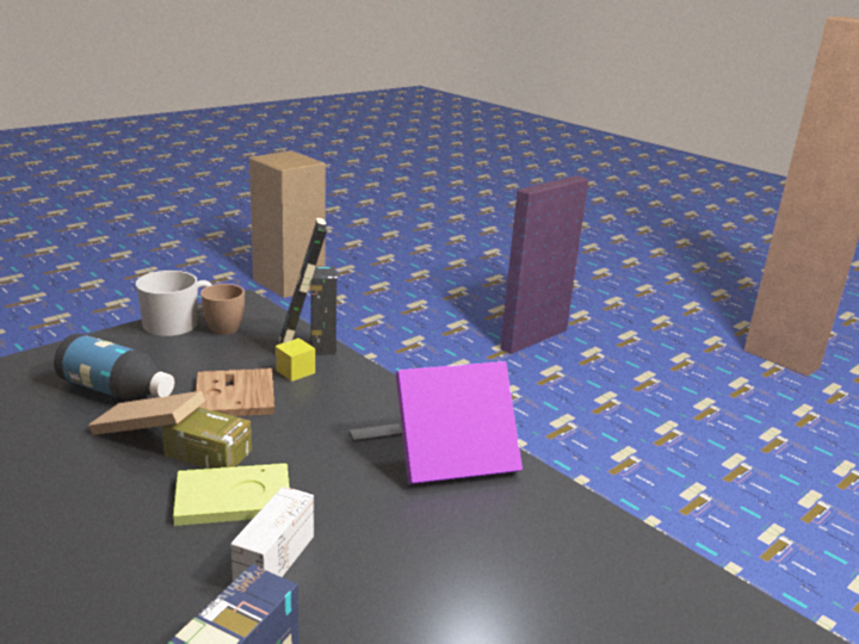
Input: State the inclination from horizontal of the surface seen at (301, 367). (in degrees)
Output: 90 degrees
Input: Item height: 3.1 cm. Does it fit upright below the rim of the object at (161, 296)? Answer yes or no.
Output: yes
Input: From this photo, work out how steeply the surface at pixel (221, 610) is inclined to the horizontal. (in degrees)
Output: 0 degrees
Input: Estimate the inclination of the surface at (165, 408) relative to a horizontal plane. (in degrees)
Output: 22 degrees
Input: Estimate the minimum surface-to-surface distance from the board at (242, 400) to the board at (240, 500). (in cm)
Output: 13.0 cm
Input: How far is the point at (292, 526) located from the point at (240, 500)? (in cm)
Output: 10.9 cm
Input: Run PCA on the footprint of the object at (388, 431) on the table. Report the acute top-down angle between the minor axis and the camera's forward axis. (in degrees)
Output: 19 degrees
